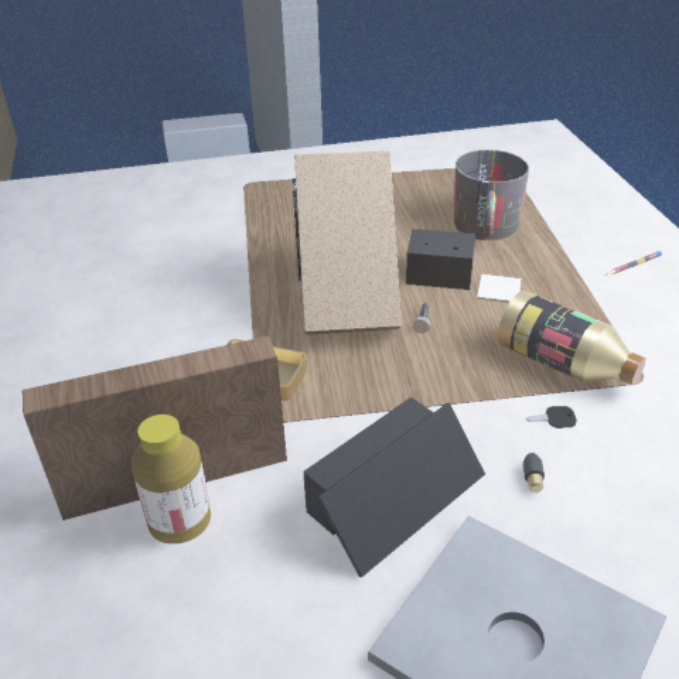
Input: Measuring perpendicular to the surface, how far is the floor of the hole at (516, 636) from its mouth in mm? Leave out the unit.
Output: 10
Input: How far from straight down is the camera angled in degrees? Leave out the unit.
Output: 52
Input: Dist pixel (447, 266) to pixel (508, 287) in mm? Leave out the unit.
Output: 76
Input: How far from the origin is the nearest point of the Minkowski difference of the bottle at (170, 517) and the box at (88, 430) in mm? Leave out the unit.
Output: 5
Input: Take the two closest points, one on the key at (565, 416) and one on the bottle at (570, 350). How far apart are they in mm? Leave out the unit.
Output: 32
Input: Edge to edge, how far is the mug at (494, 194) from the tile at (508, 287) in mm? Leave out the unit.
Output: 53
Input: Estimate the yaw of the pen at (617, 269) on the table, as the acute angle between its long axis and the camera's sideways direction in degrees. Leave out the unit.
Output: 30
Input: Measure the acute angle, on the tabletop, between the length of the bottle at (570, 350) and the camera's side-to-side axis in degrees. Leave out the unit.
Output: 40
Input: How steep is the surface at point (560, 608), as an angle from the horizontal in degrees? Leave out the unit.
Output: 0
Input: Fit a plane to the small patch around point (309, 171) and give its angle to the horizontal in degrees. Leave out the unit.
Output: 48
